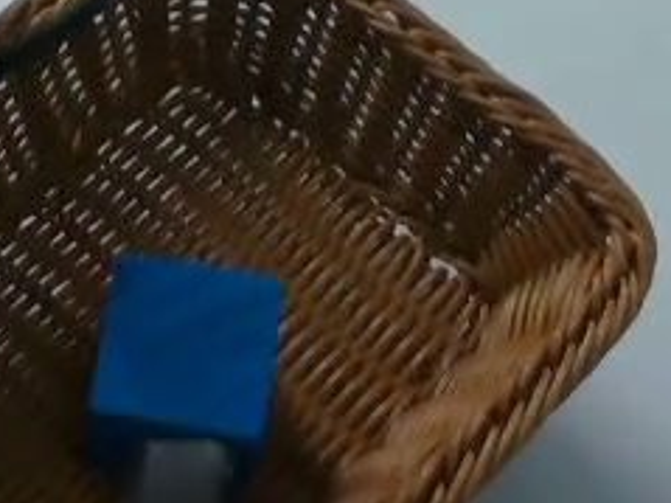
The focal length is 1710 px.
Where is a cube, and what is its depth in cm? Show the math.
Position in the image: (186, 352)
Opposite edges: (99, 354), (275, 370)
Size in the image = sqrt((275 - 99)^2 + (370 - 354)^2) = 177 px
True size: about 4.9 cm
Distance from the camera = focal length * true size / size in the image = 1710 * 4.9 / 177 = 47.3 cm
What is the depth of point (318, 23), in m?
0.570
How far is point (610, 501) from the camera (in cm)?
55.2
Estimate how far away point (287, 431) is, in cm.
54.0
